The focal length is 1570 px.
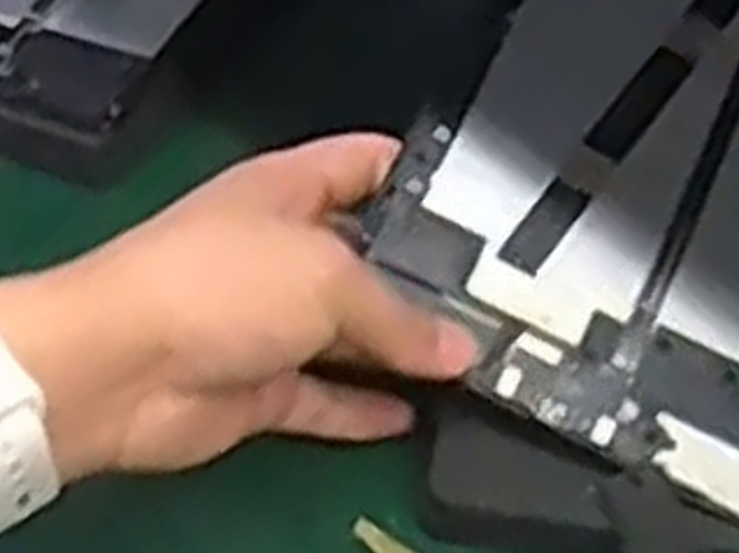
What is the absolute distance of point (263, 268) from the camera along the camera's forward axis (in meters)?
0.430

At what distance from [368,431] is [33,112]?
0.198 m

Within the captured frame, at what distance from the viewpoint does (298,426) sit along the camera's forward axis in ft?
1.643

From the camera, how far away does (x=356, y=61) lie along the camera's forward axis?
0.753 m

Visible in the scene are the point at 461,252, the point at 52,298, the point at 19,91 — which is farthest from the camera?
the point at 19,91

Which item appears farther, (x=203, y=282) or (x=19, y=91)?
(x=19, y=91)

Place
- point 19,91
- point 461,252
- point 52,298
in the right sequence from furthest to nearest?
point 19,91
point 461,252
point 52,298

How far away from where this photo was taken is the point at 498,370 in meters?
0.481

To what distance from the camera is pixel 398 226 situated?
49.2cm

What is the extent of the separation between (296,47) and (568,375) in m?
0.278

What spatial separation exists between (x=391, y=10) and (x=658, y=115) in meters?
0.284

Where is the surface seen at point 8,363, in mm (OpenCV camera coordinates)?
(-91, 22, 393)

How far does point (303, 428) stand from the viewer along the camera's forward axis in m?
0.502

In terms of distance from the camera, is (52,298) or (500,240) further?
(500,240)

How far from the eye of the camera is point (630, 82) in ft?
1.711

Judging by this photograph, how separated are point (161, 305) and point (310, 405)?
0.353 feet

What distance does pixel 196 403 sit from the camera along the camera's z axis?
43.2 cm

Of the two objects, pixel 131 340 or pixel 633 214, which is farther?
pixel 633 214

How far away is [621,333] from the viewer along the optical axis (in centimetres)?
49.0

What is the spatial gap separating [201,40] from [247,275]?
24.3cm

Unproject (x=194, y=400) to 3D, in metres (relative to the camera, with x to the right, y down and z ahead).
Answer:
(-0.048, 0.034, 0.429)

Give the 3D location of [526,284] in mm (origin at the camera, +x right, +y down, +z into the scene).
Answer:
(48, 2, 493)
